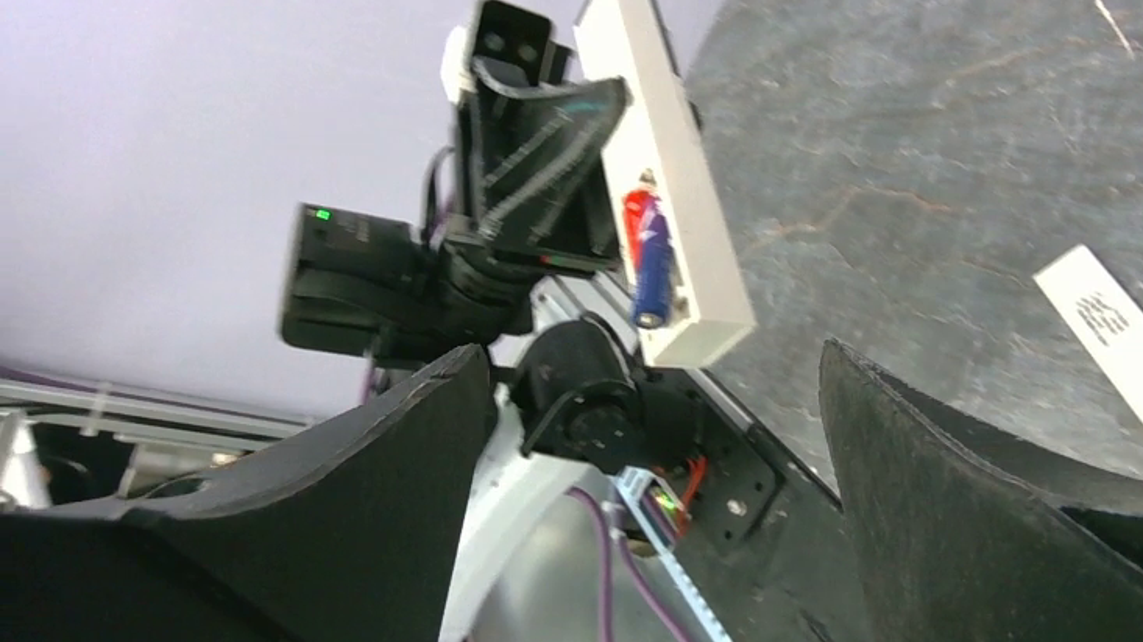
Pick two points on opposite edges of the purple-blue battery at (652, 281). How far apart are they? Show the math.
True size ≈ 3.9 cm
Edges: (650, 328), (658, 201)
Apparent size = √((658 - 650)² + (328 - 201)²) = 127 px
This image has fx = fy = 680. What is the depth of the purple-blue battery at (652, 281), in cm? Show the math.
Distance = focal length · true size / apparent size = 680 · 3.9 / 127 = 20.9 cm
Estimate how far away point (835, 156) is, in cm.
48.9
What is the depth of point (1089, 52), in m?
0.367
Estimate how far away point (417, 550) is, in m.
0.105
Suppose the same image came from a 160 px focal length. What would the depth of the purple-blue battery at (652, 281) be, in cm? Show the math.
Distance = focal length · true size / apparent size = 160 · 3.9 / 127 = 4.9 cm
